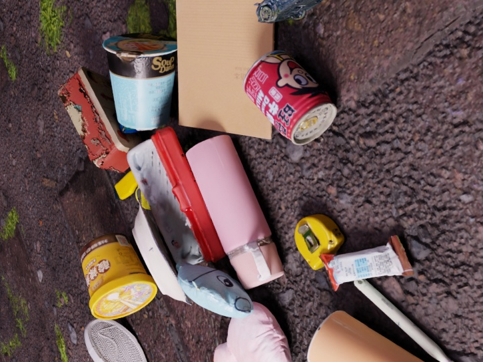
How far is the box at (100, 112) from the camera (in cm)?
100.3
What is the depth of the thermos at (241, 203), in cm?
79.1
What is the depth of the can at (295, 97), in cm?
68.6
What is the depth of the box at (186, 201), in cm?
89.3
